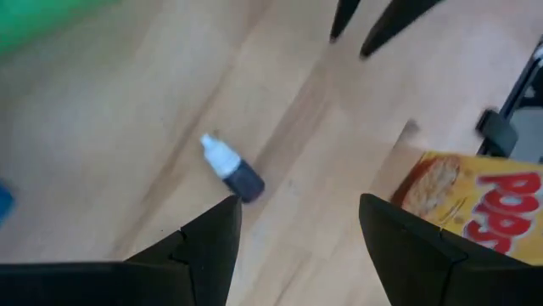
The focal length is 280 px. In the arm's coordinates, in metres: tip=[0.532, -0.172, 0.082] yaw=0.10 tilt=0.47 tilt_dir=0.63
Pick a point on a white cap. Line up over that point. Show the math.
White cap: at (231, 171)
Spot straight below the gripper: (248, 176)
Offset right in the picture ≈ -0.011 m
Offset up in the picture ≈ 0.004 m
Picture right, in the arm's axes = (cos(yaw), sin(yaw)) = (cos(0.10), sin(0.10)) = (0.995, 0.100)
Picture up, in the arm's axes = (-sin(yaw), cos(yaw)) = (-0.100, 0.995)
Move = offset right × picture right + offset up × picture up = -0.011 × (0.995, 0.100) + 0.004 × (-0.100, 0.995) = (-0.011, 0.003) m
New position = tip + move = (0.532, -0.172) + (-0.011, 0.003) = (0.521, -0.169) m
Distance to move = √((-0.011)² + 0.003²) = 0.011 m
Already lined up (within 0.02 m)? 0.011 < 0.02, so yes
